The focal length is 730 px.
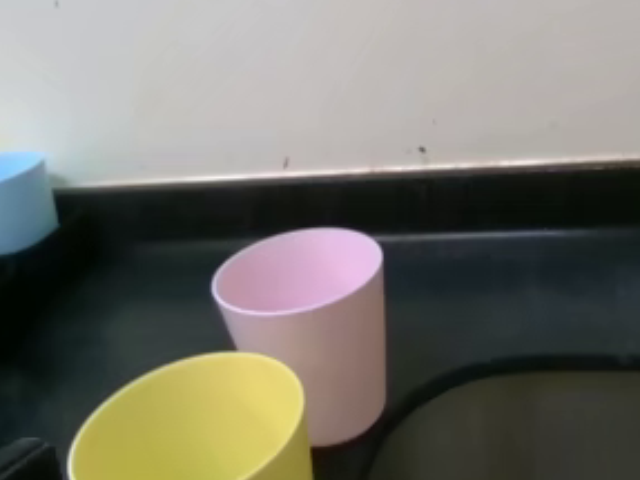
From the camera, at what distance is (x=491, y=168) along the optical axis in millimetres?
491

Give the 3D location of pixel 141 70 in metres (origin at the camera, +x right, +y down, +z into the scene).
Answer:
(-0.125, -0.121, 0.543)

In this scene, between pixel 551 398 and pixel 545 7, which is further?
pixel 545 7

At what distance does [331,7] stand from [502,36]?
0.115 meters

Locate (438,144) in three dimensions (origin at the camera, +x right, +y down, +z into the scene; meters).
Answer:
(0.083, -0.067, 0.506)

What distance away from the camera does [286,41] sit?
50.5 cm

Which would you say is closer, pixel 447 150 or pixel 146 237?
pixel 447 150

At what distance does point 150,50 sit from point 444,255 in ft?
0.834

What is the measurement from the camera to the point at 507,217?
485 mm

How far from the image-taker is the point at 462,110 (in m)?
0.492

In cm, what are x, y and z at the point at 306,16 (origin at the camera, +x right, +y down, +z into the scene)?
(-0.8, -14.9, 49.3)

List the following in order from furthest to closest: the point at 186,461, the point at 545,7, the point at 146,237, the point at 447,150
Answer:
the point at 146,237 > the point at 447,150 > the point at 545,7 > the point at 186,461

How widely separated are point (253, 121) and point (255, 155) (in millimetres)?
25

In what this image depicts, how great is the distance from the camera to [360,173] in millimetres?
517

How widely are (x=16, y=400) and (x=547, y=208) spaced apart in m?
0.339

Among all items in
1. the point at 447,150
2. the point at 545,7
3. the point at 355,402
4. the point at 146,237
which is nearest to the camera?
the point at 355,402

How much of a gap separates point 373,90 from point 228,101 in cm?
10.6

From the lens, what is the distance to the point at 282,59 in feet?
1.676

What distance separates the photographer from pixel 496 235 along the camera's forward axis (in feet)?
1.567

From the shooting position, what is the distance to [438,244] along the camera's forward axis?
0.485m

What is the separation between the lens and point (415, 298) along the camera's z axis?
431mm

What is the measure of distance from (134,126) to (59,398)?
22.5 cm

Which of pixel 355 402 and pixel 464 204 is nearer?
pixel 355 402
